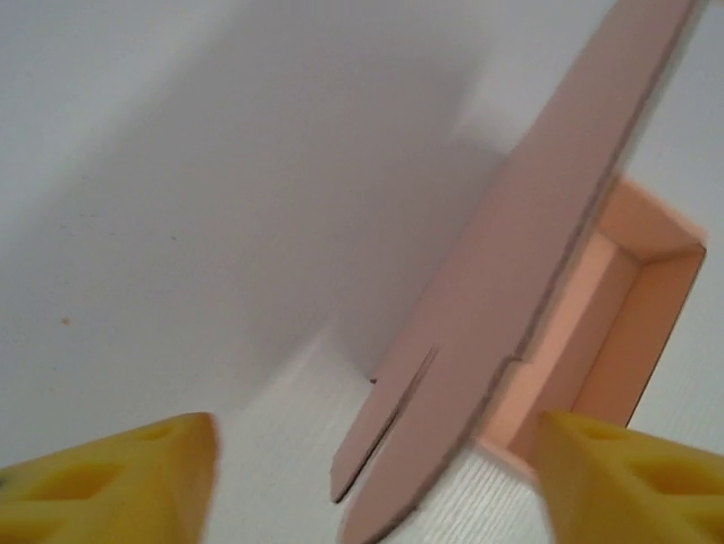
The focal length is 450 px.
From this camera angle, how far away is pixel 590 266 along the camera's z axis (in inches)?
10.06

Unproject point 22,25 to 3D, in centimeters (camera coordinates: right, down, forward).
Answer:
(-16.9, -12.2, 21.8)

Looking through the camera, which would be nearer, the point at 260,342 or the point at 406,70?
the point at 260,342

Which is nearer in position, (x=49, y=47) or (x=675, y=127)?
(x=49, y=47)

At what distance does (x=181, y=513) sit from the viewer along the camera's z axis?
78 millimetres

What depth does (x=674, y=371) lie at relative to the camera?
0.836ft

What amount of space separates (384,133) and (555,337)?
0.481ft

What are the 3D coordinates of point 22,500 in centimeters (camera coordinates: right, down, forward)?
(-4.7, 3.2, 6.1)

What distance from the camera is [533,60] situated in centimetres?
27.4

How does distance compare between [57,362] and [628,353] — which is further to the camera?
[628,353]

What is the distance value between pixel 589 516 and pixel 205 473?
0.071 metres

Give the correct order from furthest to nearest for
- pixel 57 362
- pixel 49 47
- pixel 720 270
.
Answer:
pixel 720 270 > pixel 49 47 > pixel 57 362

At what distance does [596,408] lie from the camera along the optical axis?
231 millimetres

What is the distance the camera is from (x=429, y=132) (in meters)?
0.252

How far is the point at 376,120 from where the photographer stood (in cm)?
24.7

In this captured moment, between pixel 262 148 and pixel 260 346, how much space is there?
10.2cm

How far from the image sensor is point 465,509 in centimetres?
21.9

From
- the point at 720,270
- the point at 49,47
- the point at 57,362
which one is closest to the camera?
the point at 57,362

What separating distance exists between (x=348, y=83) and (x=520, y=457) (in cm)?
22.0

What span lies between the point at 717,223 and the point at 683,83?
3.74 inches

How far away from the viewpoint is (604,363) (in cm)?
24.2

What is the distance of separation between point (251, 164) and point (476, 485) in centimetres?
19.9

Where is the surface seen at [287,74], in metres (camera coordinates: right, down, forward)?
(-0.041, -0.108, 0.241)
